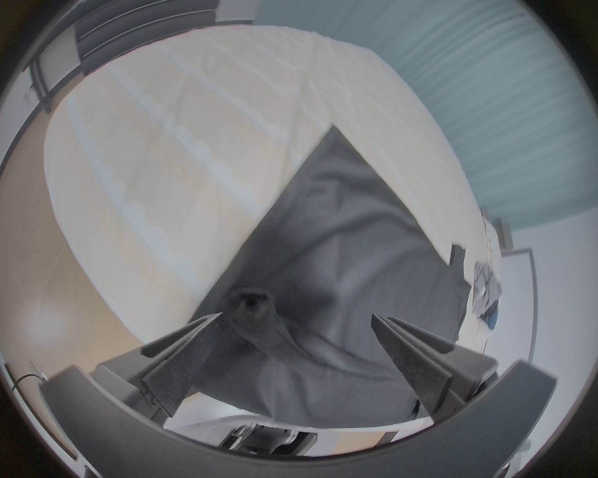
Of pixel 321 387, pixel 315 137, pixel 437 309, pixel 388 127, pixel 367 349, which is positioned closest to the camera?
pixel 321 387

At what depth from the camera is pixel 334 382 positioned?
5.16 inches

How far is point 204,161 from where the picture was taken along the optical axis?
12.3 centimetres

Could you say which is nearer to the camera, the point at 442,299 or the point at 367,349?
the point at 367,349

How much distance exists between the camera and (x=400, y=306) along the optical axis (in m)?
0.19

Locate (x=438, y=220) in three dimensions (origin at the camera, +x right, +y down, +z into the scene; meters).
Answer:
(0.331, -0.043, 0.306)

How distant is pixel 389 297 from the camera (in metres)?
0.18

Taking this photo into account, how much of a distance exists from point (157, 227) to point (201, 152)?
0.07 meters

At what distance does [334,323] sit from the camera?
0.14m

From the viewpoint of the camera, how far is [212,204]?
0.401ft

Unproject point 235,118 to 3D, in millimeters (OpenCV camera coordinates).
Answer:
(-68, -129, 142)

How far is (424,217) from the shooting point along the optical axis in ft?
0.88

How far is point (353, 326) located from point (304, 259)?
0.299 ft

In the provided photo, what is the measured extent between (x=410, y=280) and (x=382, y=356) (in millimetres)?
115

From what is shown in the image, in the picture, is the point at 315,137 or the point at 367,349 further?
the point at 315,137

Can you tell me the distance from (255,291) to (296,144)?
0.16m

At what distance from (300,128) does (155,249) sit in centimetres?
19.7

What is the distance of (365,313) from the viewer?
16.1 cm

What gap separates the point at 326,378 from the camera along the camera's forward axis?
129 millimetres

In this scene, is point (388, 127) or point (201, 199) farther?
point (388, 127)

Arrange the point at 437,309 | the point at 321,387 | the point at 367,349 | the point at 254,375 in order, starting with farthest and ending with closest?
the point at 437,309 > the point at 367,349 > the point at 321,387 > the point at 254,375

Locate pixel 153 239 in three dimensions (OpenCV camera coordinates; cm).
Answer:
(-11.2, 0.0, 9.9)

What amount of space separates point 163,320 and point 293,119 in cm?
24.4
